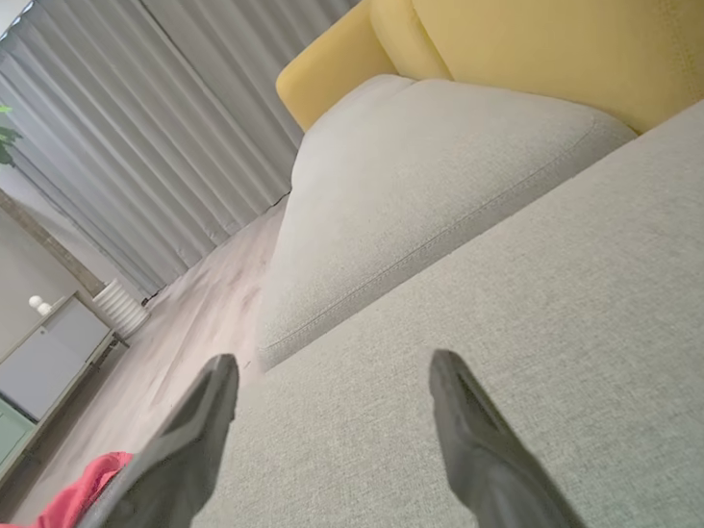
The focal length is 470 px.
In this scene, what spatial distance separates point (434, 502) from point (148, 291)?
167.49 inches

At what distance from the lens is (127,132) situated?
3594 millimetres

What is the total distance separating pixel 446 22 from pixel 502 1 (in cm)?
45.2

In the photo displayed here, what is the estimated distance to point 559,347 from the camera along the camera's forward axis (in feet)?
0.811

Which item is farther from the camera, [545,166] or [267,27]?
[267,27]

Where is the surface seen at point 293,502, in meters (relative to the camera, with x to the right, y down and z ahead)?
(-0.034, 0.141, 0.263)

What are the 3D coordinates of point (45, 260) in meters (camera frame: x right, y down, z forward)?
(-2.163, -0.033, 3.261)

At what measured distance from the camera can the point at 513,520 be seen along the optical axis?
66 mm

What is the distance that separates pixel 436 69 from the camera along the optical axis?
1.630 m

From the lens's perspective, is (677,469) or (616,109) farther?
(616,109)

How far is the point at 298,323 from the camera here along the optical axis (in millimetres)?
636

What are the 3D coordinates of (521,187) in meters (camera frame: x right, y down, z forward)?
(0.194, -0.086, 0.572)

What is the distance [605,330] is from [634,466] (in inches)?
3.09

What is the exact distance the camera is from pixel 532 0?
694mm

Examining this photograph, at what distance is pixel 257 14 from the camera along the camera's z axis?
336.5 cm

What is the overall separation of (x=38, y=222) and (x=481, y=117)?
3.477 meters

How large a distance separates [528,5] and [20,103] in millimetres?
3936

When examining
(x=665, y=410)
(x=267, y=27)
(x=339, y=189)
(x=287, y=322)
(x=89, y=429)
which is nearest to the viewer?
(x=665, y=410)

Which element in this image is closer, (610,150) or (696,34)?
(696,34)

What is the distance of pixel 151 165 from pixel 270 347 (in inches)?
136.46

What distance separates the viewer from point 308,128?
2.826 m

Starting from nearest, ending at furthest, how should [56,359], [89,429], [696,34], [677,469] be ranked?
[677,469] → [696,34] → [89,429] → [56,359]

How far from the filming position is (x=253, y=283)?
2320 mm
